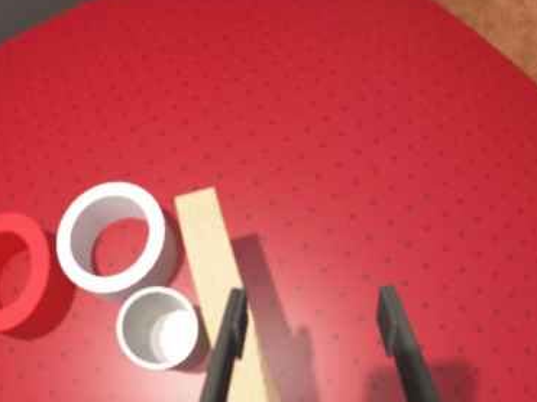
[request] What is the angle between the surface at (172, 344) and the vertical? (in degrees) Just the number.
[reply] 90
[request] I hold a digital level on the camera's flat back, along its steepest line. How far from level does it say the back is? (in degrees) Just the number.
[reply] 28
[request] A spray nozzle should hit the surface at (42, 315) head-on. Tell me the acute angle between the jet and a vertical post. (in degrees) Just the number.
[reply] 90
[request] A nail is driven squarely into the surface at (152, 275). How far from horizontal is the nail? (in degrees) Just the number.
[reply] 1
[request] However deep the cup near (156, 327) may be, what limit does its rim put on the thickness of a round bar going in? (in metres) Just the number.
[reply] 0.052
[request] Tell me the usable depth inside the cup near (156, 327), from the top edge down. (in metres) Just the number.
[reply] 0.068
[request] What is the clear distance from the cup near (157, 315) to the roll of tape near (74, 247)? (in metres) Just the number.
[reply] 0.018
